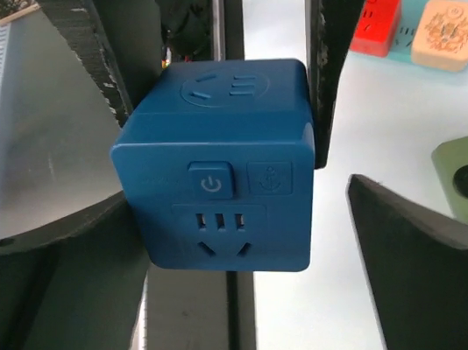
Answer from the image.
From where the picture was taken, the blue cube is about 11cm away.
The estimated width of the blue cube is 6cm.
